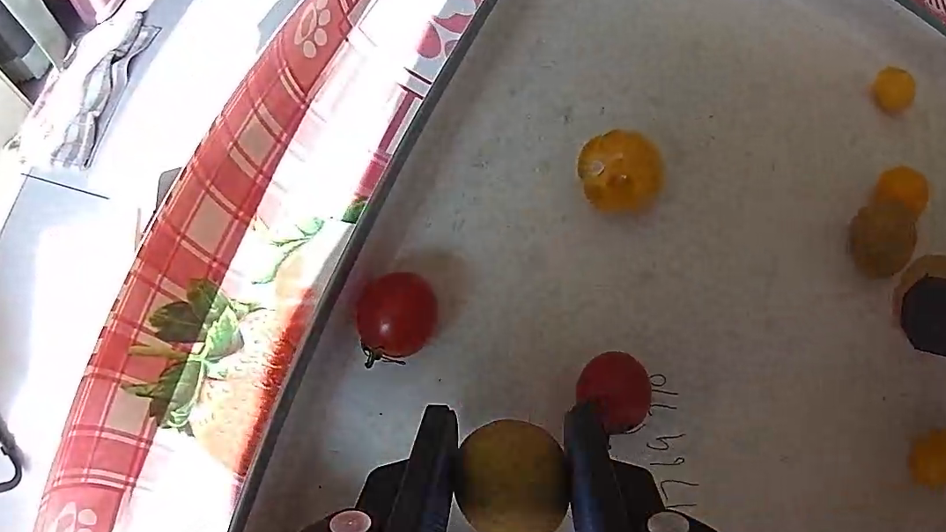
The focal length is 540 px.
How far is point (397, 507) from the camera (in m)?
0.083
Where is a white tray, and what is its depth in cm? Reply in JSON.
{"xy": [654, 8], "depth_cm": 19.5}
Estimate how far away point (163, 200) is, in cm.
10.0
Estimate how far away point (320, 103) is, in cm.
14.7
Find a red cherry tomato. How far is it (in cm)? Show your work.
Location: (395, 314)
Endpoints: (388, 274), (405, 357)
Span in pixels = √((405 - 388)² + (357 - 274)²) = 85 px
Physical span ≈ 2.1 cm
Depth = focal length · physical span / span in pixels = 540 · 2.1 / 85 = 13.3 cm
